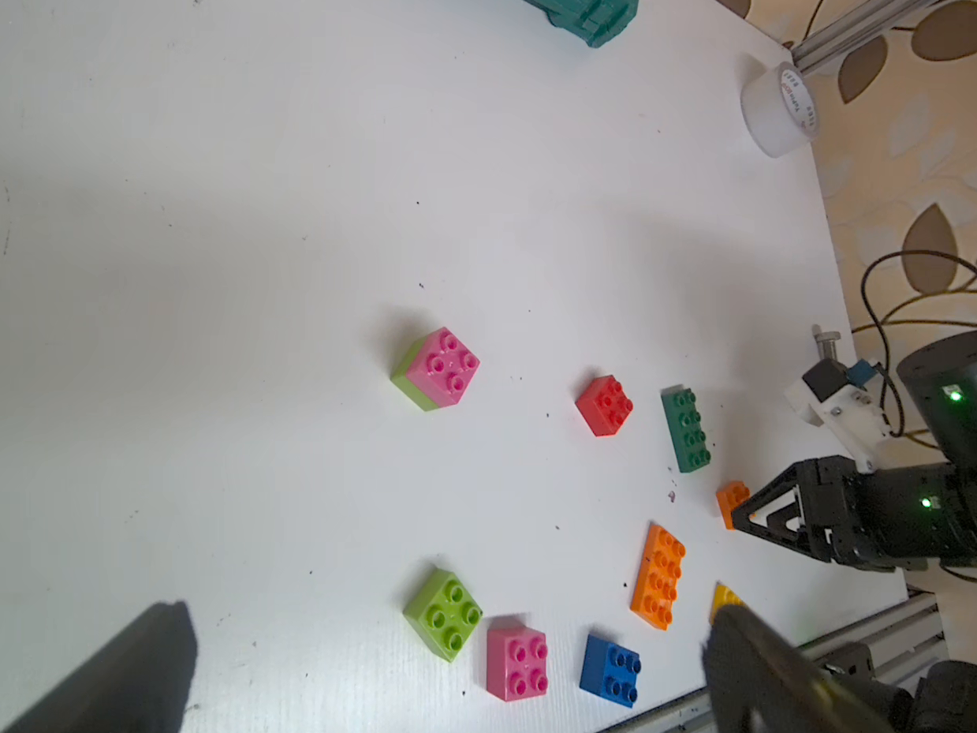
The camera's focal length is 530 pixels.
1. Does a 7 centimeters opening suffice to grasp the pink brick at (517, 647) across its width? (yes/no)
yes
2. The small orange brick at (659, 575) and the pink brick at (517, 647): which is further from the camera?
I'd go with the small orange brick.
